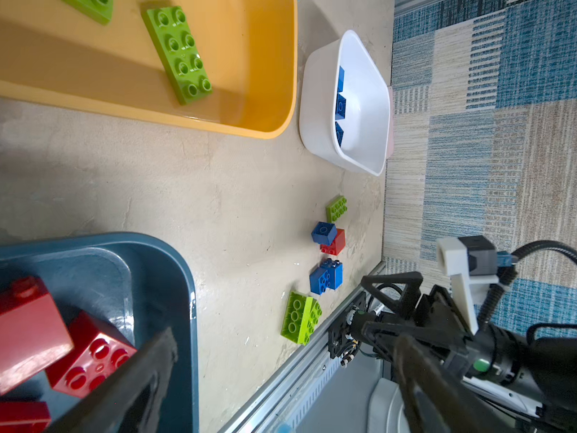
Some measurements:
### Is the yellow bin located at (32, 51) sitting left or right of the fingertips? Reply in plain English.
To grasp the yellow bin located at (32, 51), the jaws have to slide left.

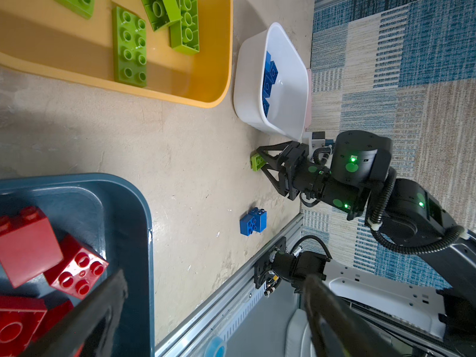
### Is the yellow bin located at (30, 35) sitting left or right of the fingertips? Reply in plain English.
To grasp the yellow bin located at (30, 35), the jaws have to slide left.

